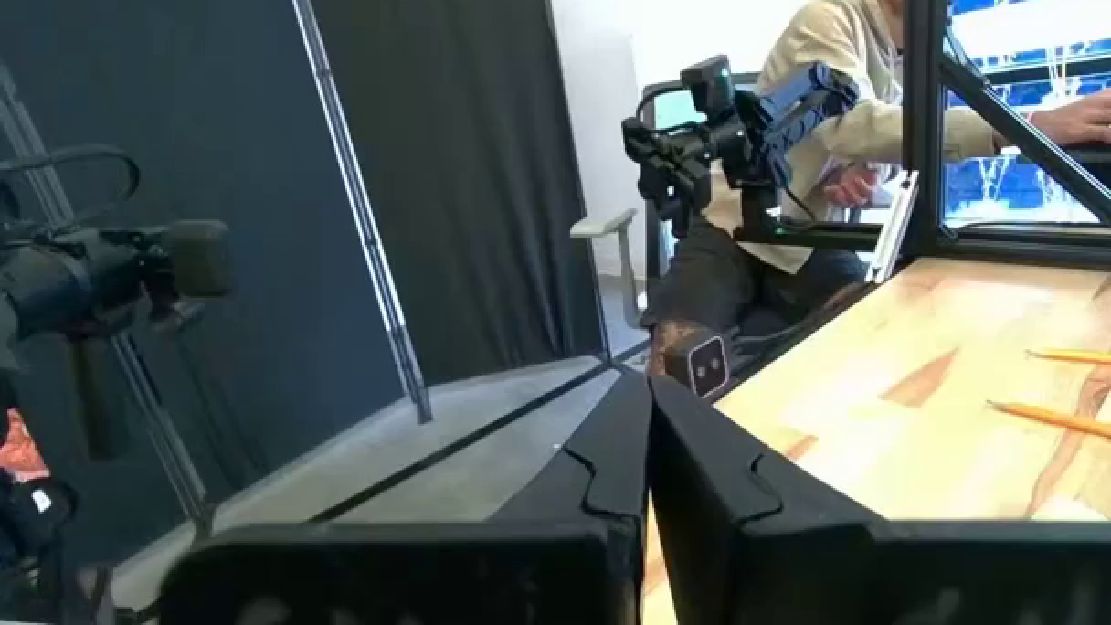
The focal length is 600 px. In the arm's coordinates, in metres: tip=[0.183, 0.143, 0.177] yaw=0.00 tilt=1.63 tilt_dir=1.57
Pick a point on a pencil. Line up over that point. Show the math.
Pencil: at (1086, 424)
Spot straight below the gripper: below the image
Error right in the image ≈ 0.281 m
Error up in the image ≈ 0.240 m
Image right, in the arm's axes = (cos(yaw), sin(yaw)) = (cos(0.00), sin(0.00)) = (1.000, 0.000)
Image up, in the arm's axes = (-sin(yaw), cos(yaw)) = (0.000, 1.000)
Move = error right × image right + error up × image up = 0.281 × (1.000, 0.000) + 0.240 × (0.000, 1.000) = (0.281, 0.240) m
Target = tip + move = (0.183, 0.143) + (0.281, 0.240) = (0.464, 0.383) m
Length of the move = √(0.281² + 0.240²) = 0.370 m
Lined up to begin with (within 0.02 m)? 0.370 ≥ 0.02, so no
